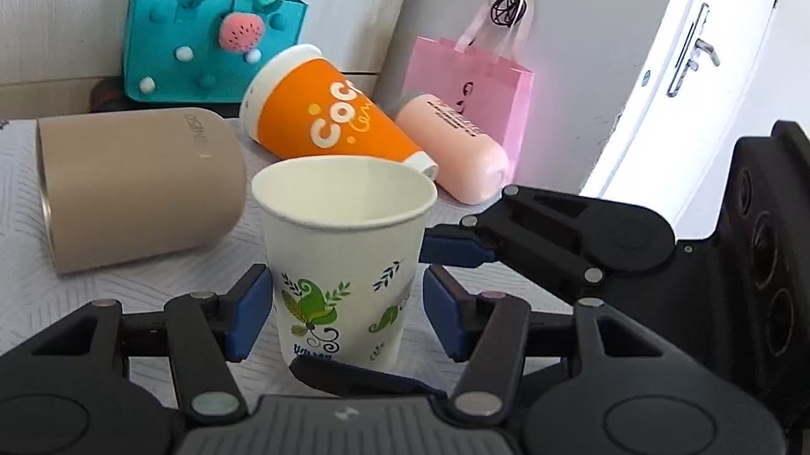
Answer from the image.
Prompt: Estimate the true distance between the pink bottle at x=459, y=147 and the white paper cup at x=344, y=254.
Response: roughly 10.1 inches

Prompt: How wide is the white paper cup, for grasping purposes?
Response: roughly 1.9 inches

Prompt: Quick question, how long is the white paper cup?
Response: roughly 2.9 inches

Prompt: How distant is the teal felt bag at x=212, y=33 from the pink gift bag at x=481, y=81?
Response: roughly 21.4 inches

Prompt: Need the farther of the white paper cup and the pink bottle from the camera.
Response: the pink bottle

Prompt: Of the tan tumbler and the pink gift bag at x=481, y=81, which one is farther from the camera?
Response: the pink gift bag

